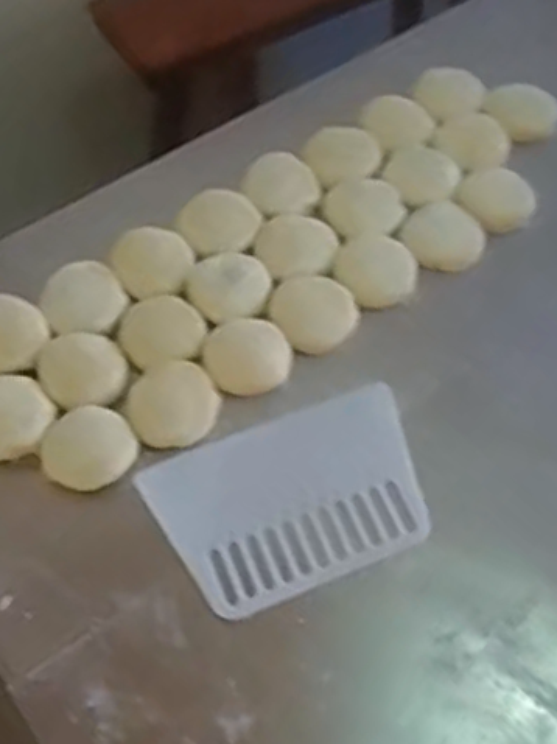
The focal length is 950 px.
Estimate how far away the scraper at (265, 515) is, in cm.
58.8
